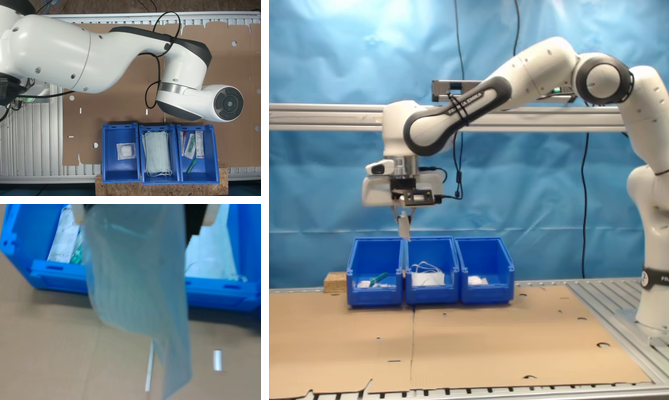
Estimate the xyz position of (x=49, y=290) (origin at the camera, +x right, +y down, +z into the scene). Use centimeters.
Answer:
(-11.0, -1.6, 35.2)

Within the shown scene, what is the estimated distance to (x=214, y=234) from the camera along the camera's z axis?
1.254 ft

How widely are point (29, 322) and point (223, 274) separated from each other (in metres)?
0.259

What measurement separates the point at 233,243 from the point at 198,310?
0.119 m

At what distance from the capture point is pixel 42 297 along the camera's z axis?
34.7 cm

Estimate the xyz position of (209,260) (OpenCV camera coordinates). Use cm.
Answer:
(10.8, -5.7, 35.8)

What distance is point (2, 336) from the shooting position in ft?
1.048

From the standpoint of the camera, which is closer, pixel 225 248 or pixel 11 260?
pixel 11 260

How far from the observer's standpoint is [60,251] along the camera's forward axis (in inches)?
14.30

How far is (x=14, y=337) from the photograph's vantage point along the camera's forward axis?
319mm

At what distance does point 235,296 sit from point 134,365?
137 millimetres

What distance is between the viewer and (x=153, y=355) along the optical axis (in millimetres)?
304

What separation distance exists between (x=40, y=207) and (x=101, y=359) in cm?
20.7

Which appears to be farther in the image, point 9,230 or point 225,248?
point 225,248

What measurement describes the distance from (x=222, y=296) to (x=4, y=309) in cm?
27.0

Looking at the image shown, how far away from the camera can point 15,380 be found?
29.5 centimetres

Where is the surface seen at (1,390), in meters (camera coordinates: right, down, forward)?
(-0.142, 0.098, 0.288)

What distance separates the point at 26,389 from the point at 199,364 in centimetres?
19.6

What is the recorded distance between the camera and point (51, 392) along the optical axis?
0.285 metres

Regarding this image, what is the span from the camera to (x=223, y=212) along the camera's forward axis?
40.4cm

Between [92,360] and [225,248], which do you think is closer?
[92,360]
